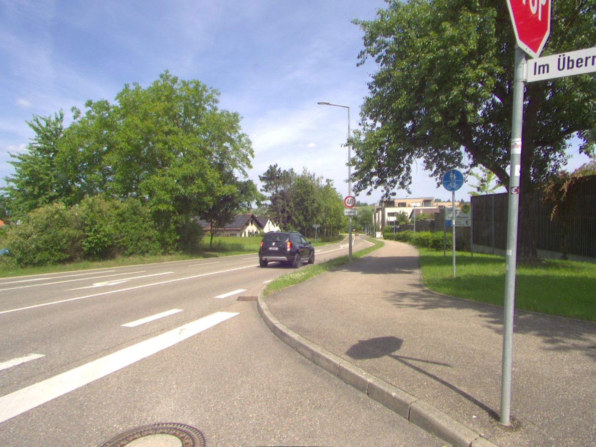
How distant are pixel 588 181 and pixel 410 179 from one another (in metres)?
7.05

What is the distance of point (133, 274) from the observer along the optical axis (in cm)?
1318

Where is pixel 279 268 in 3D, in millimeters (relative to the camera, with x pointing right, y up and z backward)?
(-863, -1984, -16931)

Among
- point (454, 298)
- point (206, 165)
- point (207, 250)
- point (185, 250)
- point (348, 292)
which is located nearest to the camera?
point (454, 298)

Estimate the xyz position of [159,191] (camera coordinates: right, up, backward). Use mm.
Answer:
(-7984, 1756, -20954)

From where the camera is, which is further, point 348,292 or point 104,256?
point 104,256

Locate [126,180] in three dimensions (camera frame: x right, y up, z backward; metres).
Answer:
(-10.14, 2.43, -21.42)

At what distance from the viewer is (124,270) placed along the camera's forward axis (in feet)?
48.2

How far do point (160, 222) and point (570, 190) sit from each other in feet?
67.8

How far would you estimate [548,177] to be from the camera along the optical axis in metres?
15.0

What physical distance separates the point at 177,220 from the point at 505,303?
20.0 m

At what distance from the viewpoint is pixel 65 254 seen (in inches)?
610

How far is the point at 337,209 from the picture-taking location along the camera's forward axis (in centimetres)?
7535

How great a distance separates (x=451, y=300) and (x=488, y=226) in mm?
18121

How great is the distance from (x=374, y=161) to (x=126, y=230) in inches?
556

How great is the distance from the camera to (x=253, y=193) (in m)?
29.5

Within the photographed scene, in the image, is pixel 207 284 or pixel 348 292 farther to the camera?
pixel 207 284

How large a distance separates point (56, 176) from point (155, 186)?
908cm

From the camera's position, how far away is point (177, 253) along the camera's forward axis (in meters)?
23.0

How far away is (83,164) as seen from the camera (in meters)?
23.3

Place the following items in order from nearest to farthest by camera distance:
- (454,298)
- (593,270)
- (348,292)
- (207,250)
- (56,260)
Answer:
(454,298)
(348,292)
(593,270)
(56,260)
(207,250)

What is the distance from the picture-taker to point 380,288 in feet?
29.0
